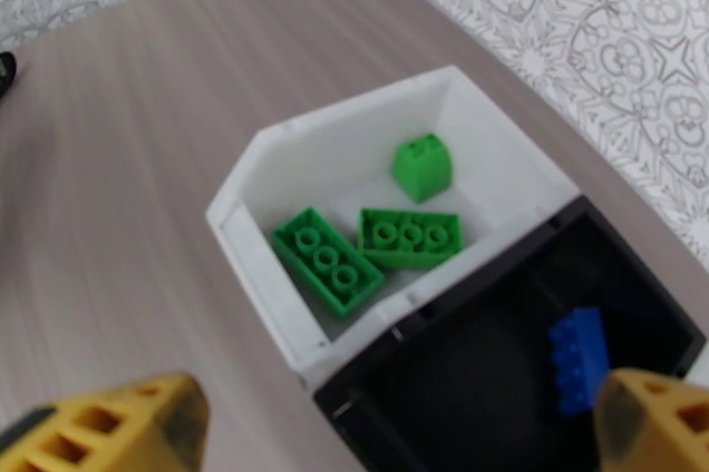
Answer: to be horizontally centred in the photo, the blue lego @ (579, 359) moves left.
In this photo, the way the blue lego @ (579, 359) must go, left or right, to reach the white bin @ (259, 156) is left.
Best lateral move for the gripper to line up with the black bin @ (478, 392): right.
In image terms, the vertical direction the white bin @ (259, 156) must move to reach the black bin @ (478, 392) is down.
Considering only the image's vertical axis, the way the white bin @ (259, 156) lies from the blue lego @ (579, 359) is up.
